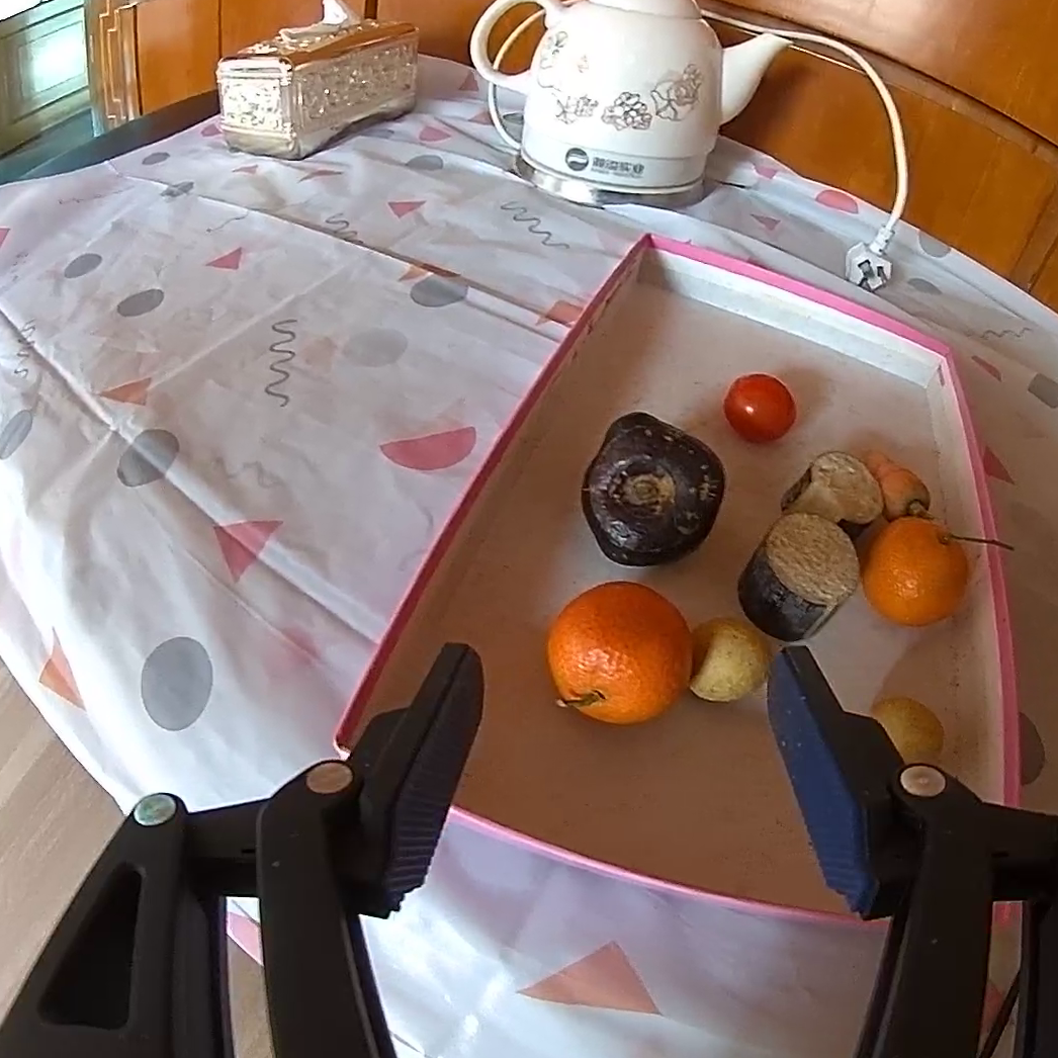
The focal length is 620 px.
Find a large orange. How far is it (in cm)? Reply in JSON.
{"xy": [619, 644], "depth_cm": 15.0}
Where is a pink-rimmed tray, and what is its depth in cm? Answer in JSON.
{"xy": [687, 804], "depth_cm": 15.9}
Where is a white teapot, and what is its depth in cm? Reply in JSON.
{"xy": [630, 87], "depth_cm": 34.6}
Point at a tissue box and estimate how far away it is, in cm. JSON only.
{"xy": [299, 87], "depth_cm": 37.3}
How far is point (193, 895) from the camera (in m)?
0.052
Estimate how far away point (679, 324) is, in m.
0.312
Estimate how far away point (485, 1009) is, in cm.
11.5
